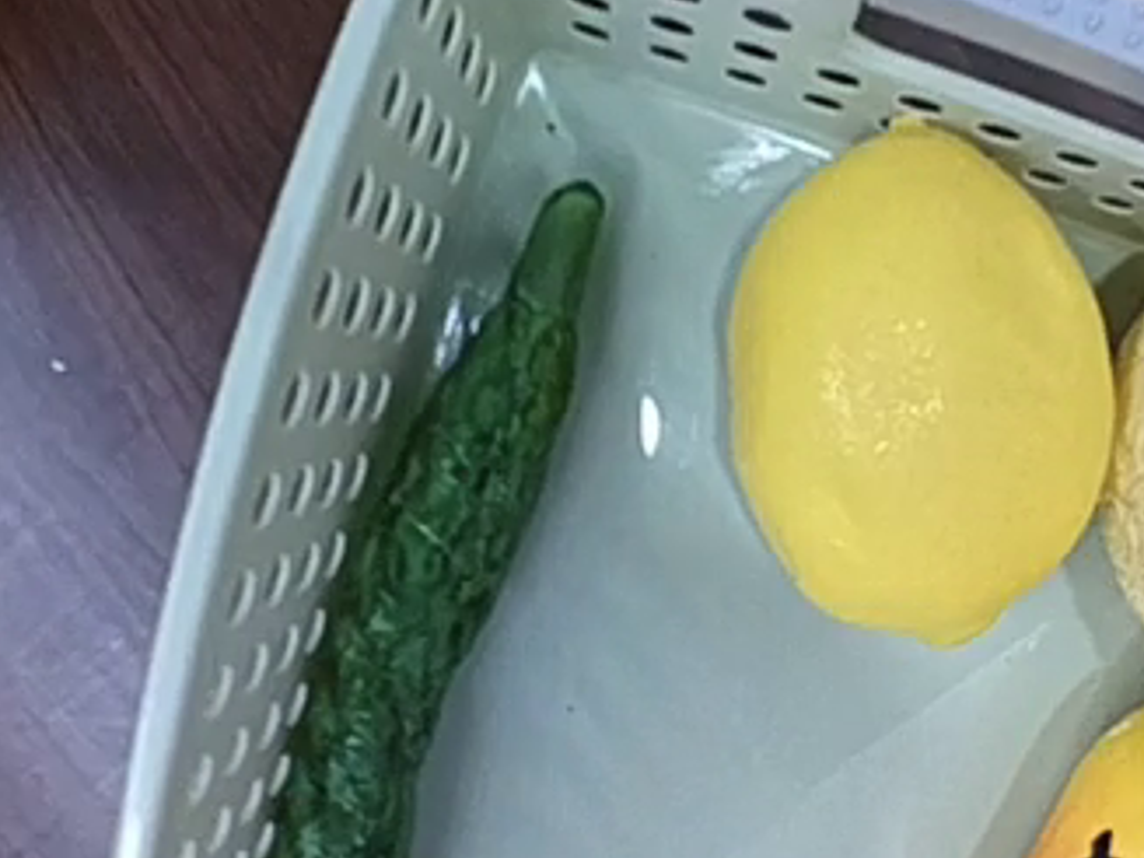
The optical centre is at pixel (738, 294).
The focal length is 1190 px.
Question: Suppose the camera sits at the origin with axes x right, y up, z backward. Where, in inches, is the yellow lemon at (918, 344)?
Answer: (1.1, -0.3, -7.0)

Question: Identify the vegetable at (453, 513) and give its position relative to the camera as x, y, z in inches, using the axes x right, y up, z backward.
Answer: (-1.9, -1.5, -7.8)

